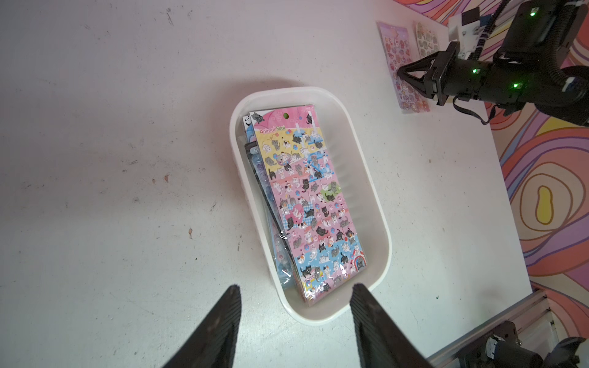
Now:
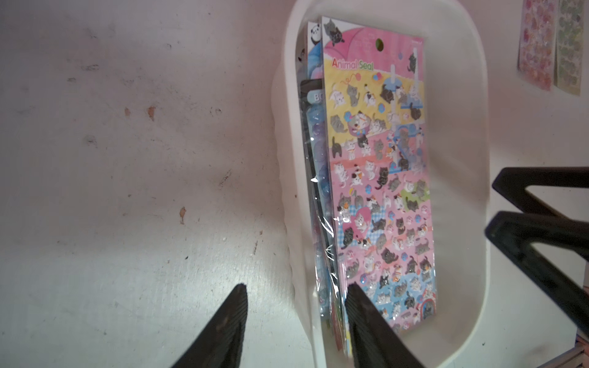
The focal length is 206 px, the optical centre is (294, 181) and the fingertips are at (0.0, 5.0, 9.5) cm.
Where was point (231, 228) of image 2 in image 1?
[221, 236]
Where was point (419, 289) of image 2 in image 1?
[349, 249]
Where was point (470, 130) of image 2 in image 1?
[352, 147]
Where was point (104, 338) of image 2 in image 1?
[152, 317]
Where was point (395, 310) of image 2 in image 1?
[335, 265]
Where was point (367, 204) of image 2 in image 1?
[299, 201]
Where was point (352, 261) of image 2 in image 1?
[296, 237]
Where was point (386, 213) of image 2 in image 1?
[313, 205]
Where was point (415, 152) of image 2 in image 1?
[324, 166]
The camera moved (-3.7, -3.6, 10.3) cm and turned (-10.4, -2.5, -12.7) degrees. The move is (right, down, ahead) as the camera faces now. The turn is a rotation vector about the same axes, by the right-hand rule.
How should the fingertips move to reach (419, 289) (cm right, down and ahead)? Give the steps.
Same point in image 1: (349, 249)
Lens distortion: small
With the camera's turn undone = (349, 249) rotated by (10.4, 2.5, 12.7) degrees = (344, 221)
Disparity in x = 344 − 419 = -75 px
Pixels from centre = 344 − 294 = 50 px
Depth = (focal length × move right − pixels from centre × move ahead) ÷ disparity = (206 × (-3.7) − 50 × 10.3) ÷ (-75) = (-762.2 − 515) ÷ (-75) = -1277.2 ÷ (-75) = 17.0 cm
Right of the camera ≈ 10.3 cm
Down from the camera ≈ 8.4 cm
Offset = (right, down, depth) − fingertips = (10.3, 8.4, 17.0) − (0.0, 5.0, 9.5) = (10.3, 3.4, 7.5) cm
If I closed now, would that point be between the fingertips? no
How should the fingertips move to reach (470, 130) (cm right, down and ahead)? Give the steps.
Same point in image 1: (352, 147)
Lens distortion: small
With the camera's turn undone = (352, 147) rotated by (10.4, 2.5, 12.7) degrees = (375, 122)
Disparity in x = 375 − 470 = -95 px
Pixels from centre = 375 − 294 = 81 px
Depth = (focal length × move right − pixels from centre × move ahead) ÷ disparity = (206 × (-3.7) − 81 × 10.3) ÷ (-95) = (-762.2 − 834.3) ÷ (-95) = -1596.5 ÷ (-95) = 16.8 cm
Right of the camera ≈ 14.4 cm
Down from the camera ≈ -3.9 cm
Offset = (right, down, depth) − fingertips = (14.4, -3.9, 16.8) − (0.0, 5.0, 9.5) = (14.4, -8.9, 7.3) cm
If I closed now, would that point be between the fingertips? no
